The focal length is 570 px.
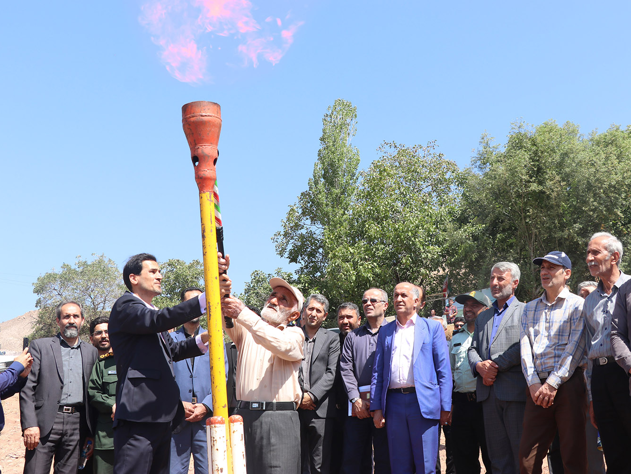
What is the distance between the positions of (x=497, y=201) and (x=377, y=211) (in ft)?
24.3

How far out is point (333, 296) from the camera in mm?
29841

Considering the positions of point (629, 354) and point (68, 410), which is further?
point (68, 410)

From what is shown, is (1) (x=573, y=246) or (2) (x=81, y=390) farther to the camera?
(1) (x=573, y=246)

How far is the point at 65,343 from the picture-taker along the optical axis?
6679 mm

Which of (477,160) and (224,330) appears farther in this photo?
(477,160)

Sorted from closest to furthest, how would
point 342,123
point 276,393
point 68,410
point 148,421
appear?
point 148,421, point 276,393, point 68,410, point 342,123

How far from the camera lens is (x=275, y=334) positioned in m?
4.80

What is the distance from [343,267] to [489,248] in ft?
34.1

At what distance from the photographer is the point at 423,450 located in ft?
19.8

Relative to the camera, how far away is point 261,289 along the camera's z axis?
143 ft

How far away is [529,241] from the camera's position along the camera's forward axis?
3192 centimetres

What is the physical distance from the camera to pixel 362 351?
7.28 m

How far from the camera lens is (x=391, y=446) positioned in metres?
6.24

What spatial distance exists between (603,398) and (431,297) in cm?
2943

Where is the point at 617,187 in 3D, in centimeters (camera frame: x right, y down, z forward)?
(1540, -250, 2942)

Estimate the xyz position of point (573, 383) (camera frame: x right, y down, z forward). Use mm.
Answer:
(2503, 1424, 5603)

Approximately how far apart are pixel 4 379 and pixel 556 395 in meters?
5.49

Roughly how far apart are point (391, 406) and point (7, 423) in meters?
14.4

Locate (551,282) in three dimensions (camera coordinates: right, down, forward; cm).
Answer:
(244, 47, 597)

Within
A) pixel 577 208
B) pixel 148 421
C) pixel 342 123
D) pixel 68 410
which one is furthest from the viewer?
pixel 342 123

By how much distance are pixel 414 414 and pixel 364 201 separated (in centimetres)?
2584

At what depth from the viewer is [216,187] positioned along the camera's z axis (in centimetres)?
392
